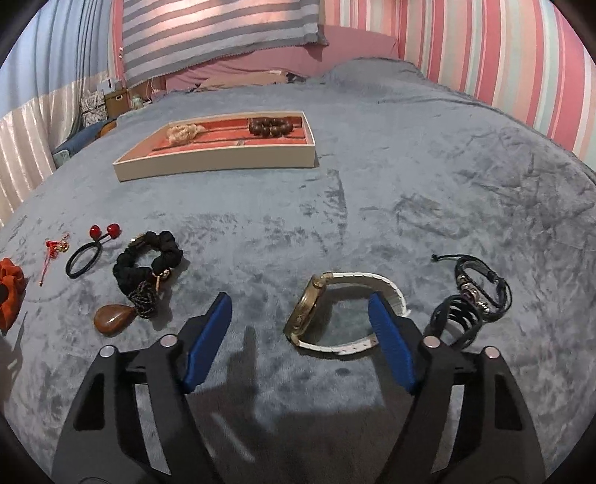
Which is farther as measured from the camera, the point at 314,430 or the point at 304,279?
the point at 304,279

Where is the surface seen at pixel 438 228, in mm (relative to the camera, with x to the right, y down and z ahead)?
(152, -9, 215)

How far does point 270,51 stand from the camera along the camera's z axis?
4.495ft

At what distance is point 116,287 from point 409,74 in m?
1.740

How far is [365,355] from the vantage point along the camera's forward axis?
0.131 metres

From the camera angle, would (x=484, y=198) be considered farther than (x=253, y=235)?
Yes

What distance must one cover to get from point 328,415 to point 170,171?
1.141 ft

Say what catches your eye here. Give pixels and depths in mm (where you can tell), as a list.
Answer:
- dark bead bracelet [271, 126]
- brown teardrop pendant [111, 317]: 124 mm
- black coil [456, 317]: 127 mm
- grey blanket [409, 178]: 284 mm

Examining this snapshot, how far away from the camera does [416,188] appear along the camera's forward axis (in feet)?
0.872

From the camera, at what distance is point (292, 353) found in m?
0.132

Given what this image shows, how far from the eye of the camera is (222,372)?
118 millimetres

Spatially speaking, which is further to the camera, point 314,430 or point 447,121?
point 447,121

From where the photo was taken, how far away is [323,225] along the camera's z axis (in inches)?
8.48

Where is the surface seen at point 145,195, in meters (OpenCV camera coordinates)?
(-0.205, -0.056, 0.258)

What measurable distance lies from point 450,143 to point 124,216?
54.7cm

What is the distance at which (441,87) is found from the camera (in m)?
0.931

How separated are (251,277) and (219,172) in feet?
0.620

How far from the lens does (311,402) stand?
0.108m
